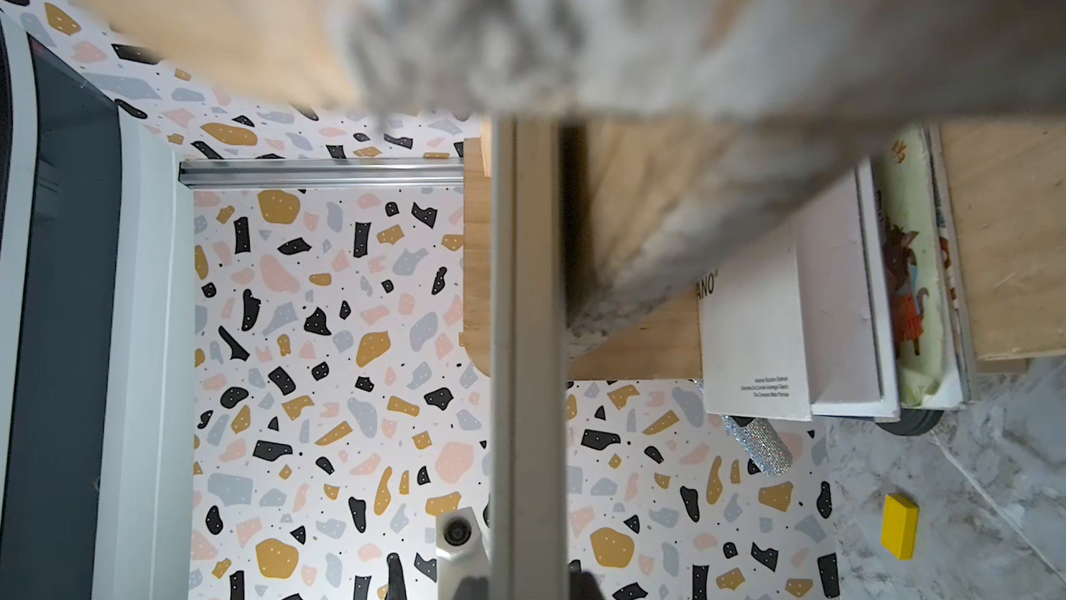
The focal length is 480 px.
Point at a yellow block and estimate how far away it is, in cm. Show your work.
Location: (901, 511)
Endpoints: (896, 556), (902, 495)
Size in the image = sqrt((902 - 896)^2 + (556 - 495)^2) = 61 px
Real size ≈ 6.6 cm
Distance from the camera = focal length * real size / size in the image = 480 * 6.6 / 61 = 51.9 cm
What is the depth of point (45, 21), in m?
0.485
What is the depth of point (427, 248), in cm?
76.9
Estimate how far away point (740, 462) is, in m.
0.741
